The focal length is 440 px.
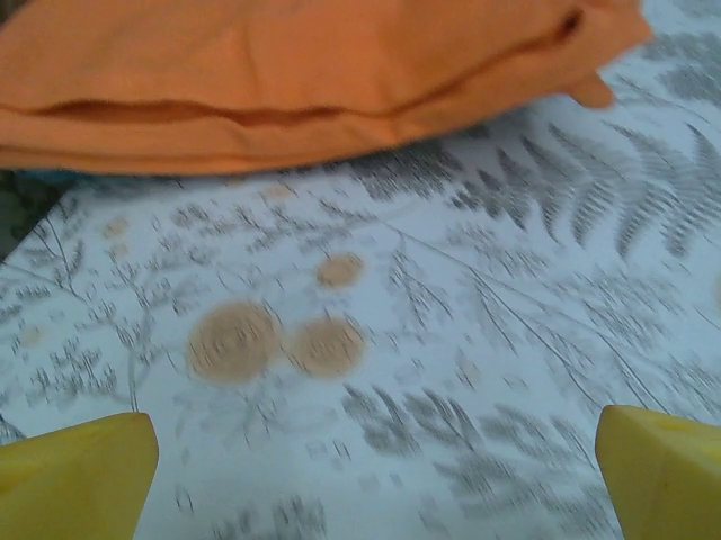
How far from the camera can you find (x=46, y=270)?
0.724 feet

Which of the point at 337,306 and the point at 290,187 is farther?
the point at 290,187

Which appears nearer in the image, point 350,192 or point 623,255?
point 623,255

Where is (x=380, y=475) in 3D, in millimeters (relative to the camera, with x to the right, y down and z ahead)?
(5, 68, 145)

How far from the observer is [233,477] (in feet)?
0.49

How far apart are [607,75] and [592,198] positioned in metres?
0.12

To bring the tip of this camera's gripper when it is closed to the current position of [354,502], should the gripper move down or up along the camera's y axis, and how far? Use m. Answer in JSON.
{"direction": "down", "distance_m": 0.041}

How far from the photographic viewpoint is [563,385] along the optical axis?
0.517 feet

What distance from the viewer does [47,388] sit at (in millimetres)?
179

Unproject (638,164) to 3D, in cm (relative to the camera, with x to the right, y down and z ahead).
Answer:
(14.0, -5.4, 22.3)

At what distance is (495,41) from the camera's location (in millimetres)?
177

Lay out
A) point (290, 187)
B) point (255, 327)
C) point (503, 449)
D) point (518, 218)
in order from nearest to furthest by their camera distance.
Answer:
point (503, 449) → point (255, 327) → point (518, 218) → point (290, 187)

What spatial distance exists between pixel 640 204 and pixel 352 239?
138mm

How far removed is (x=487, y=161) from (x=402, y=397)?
0.460ft

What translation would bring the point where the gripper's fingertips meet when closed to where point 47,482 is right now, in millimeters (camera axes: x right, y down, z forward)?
(-50, -2, -27)

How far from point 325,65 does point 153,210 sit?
0.396ft

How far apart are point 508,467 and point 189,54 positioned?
23.8 cm

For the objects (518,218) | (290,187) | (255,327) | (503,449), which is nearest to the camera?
(503,449)

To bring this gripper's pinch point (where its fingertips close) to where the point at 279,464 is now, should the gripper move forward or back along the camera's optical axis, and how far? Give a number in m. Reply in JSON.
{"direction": "forward", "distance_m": 0.057}

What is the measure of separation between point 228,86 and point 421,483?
0.20m

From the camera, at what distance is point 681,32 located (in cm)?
29.8

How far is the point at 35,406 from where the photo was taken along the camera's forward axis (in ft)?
0.57

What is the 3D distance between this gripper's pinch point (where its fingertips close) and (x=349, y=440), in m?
0.07

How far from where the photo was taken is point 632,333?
0.547ft

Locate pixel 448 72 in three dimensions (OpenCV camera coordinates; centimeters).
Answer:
(3.7, -8.7, 19.1)

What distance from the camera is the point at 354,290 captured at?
7.59 inches
